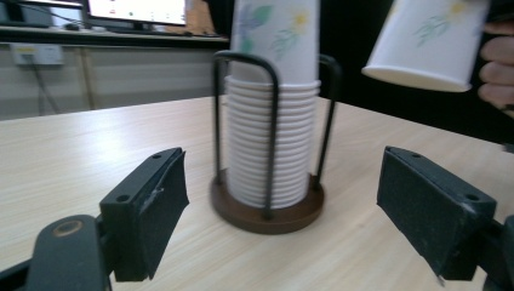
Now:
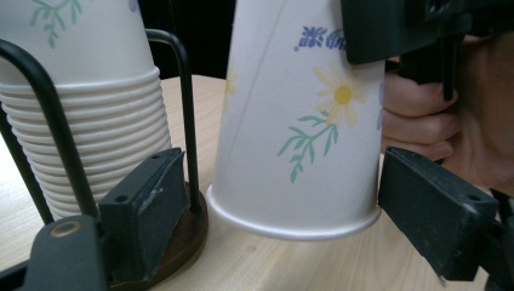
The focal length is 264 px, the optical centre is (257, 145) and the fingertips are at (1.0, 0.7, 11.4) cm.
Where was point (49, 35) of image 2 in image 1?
[277, 55]
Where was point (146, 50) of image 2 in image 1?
[316, 68]
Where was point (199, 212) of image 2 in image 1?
[320, 191]
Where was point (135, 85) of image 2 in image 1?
[305, 90]
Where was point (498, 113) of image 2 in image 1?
out of view
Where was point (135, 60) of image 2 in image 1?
[311, 73]
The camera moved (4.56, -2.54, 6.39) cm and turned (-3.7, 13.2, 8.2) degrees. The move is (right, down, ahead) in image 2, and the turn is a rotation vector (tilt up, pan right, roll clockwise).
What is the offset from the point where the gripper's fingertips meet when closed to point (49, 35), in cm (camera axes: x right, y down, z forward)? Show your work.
Match in image 1: (277, 55)
Lens distortion: small
With the camera's turn undone = (277, 55) rotated by (3.7, -13.2, -8.2) degrees = (201, 36)
Parallax in x = 201 − 49 = 152 px
Pixels from centre = 201 − 257 = -56 px
Depth = (focal length × move right − pixels from centre × move ahead) / parallax = (264 × 4.56 − (-56) × 6.39) / 152 = (1203.84 − (-357.84)) / 152 = 1561.68 / 152 = 10.3 cm
Right of the camera = (x − centre x) × depth / focal length = (49 − 257) × 10.3 / 264 = -8.1 cm
Down from the camera = (y − centre y) × depth / focal length = (35 − 145) × 10.3 / 264 = -4.3 cm
From the fingertips = (right, down, depth) − fingertips = (-8.1, -4.3, 10.3) − (1.0, 0.7, 11.4) = (-9.1, -5.0, -1.1) cm
Between the fingers? no
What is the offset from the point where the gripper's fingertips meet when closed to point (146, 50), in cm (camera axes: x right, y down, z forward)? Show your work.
Match in image 1: (316, 68)
Lens distortion: small
With the camera's turn undone = (316, 68) rotated by (3.7, -13.2, -8.2) degrees = (242, 47)
Parallax in x = 242 − 146 = 96 px
Pixels from centre = 242 − 257 = -15 px
Depth = (focal length × move right − pixels from centre × move ahead) / parallax = (264 × 4.56 − (-15) × 6.39) / 96 = (1203.84 − (-95.85)) / 96 = 1299.69 / 96 = 13.5 cm
Right of the camera = (x − centre x) × depth / focal length = (146 − 257) × 13.5 / 264 = -5.7 cm
Down from the camera = (y − centre y) × depth / focal length = (50 − 145) × 13.5 / 264 = -4.9 cm
From the fingertips = (right, down, depth) − fingertips = (-5.7, -4.9, 13.5) − (1.0, 0.7, 11.4) = (-6.7, -5.6, 2.1) cm
Between the fingers? no
